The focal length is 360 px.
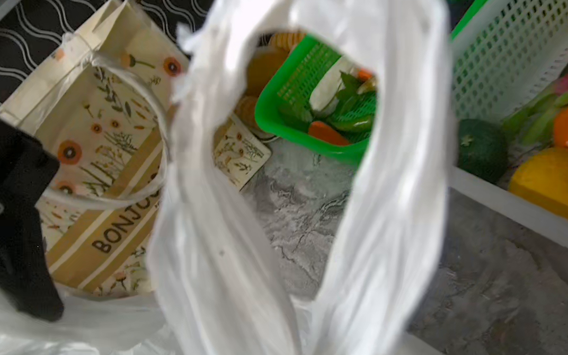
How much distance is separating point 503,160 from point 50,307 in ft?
1.251

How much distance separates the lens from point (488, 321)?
0.313 metres

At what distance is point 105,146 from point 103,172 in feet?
0.110

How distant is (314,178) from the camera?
1.786 feet

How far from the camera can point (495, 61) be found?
40.1cm

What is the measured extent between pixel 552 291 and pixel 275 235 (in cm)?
33.6

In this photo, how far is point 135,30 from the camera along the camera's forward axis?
48.6cm

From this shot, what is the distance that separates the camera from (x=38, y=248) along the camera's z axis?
0.536 ft

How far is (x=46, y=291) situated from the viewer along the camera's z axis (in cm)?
14.6

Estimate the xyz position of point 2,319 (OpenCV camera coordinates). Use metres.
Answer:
(-0.094, 0.045, 0.123)

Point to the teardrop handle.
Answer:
(208,211)

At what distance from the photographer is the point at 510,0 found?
1.276 feet

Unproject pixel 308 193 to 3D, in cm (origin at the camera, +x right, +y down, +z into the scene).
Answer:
(3.7, 2.4, 53.6)

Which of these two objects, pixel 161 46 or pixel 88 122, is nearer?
pixel 88 122

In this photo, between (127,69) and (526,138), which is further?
(127,69)

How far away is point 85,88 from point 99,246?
210mm

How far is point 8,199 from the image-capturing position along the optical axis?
6.73 inches

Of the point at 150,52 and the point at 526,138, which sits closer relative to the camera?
the point at 526,138
